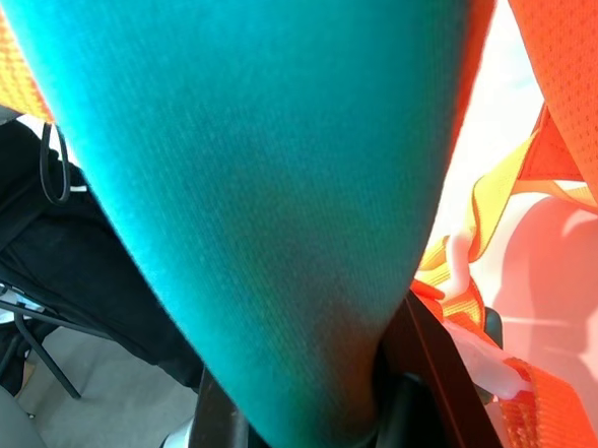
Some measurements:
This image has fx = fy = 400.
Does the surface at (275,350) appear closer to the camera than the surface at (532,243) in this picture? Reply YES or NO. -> YES
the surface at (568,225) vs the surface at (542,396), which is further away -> The surface at (568,225)
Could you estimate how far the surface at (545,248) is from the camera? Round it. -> 21 centimetres
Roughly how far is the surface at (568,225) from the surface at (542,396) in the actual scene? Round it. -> 13 centimetres
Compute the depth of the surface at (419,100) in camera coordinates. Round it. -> 5 centimetres
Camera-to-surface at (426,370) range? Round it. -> 6 centimetres
